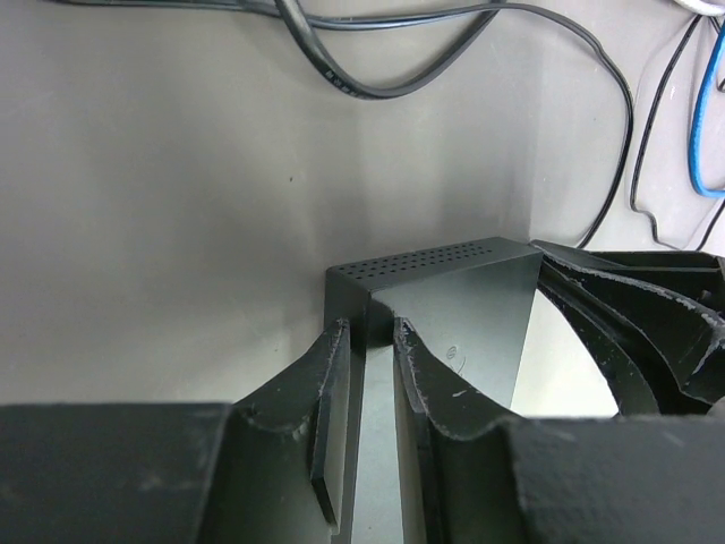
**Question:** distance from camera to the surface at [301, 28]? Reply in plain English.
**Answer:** Along the camera's viewing axis, the surface at [301, 28] is 10.9 cm out.

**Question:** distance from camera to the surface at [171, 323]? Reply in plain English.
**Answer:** Along the camera's viewing axis, the surface at [171, 323] is 12.5 cm out.

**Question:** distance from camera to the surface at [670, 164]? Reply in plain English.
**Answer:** Along the camera's viewing axis, the surface at [670, 164] is 32.3 cm out.

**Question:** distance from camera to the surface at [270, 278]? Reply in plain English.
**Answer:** Along the camera's viewing axis, the surface at [270, 278] is 14.1 cm out.

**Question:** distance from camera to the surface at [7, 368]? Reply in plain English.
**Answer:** Along the camera's viewing axis, the surface at [7, 368] is 10.4 cm out.

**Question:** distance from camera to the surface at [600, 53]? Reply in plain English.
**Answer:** Along the camera's viewing axis, the surface at [600, 53] is 21.8 cm out.

